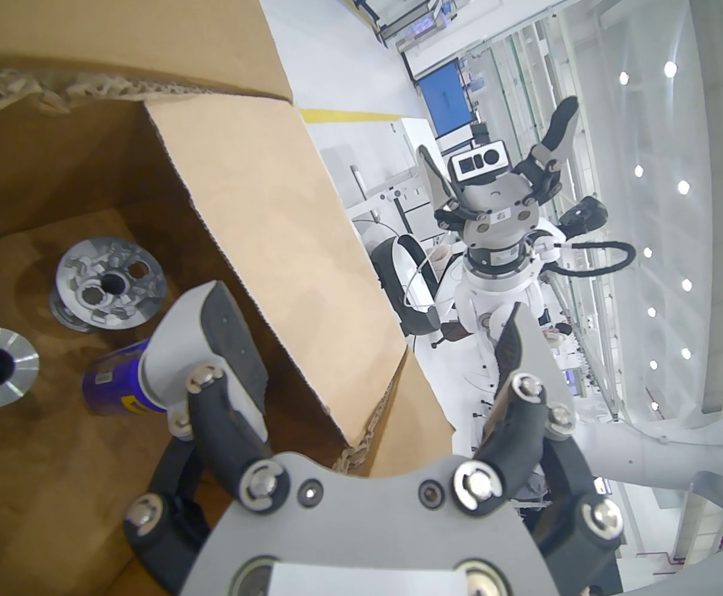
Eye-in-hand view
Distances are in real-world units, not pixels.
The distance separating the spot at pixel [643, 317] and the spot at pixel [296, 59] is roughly 857cm.
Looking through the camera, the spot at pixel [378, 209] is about 262cm away.
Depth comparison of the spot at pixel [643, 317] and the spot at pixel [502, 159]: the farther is the spot at pixel [643, 317].
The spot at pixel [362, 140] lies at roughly 275cm from the camera.
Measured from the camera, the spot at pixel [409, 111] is 517cm away.
